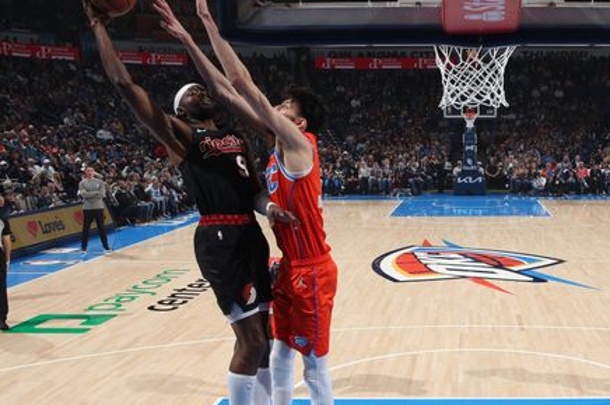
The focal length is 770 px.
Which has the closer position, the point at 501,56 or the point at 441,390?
the point at 441,390

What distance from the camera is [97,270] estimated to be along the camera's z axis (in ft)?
45.3

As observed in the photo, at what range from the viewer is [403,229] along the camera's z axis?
1786cm

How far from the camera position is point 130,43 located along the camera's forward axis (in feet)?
114

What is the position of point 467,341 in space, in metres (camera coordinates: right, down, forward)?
(1.84, 1.58, 8.51)

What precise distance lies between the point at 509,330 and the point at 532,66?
2747 cm

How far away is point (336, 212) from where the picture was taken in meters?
22.0

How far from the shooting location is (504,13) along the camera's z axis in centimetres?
596

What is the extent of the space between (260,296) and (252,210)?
18.7 inches

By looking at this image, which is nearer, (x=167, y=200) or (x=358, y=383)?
(x=358, y=383)

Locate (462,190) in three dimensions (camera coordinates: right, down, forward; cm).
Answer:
(549, -42, 2650)

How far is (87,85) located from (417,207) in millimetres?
15485

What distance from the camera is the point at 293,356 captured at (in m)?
4.26

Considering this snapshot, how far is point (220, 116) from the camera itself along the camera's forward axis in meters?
4.47

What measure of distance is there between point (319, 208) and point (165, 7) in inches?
48.3

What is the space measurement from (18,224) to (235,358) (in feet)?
40.5

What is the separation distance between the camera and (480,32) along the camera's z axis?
19.8 feet

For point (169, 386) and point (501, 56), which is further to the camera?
point (501, 56)

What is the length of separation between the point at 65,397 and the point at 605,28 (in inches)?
222

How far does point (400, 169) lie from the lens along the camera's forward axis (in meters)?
27.9

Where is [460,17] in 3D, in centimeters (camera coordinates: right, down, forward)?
(121, -143, 595)

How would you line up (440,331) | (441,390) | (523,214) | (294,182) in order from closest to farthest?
(294,182), (441,390), (440,331), (523,214)

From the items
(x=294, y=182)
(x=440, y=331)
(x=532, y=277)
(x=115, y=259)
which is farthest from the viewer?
(x=115, y=259)
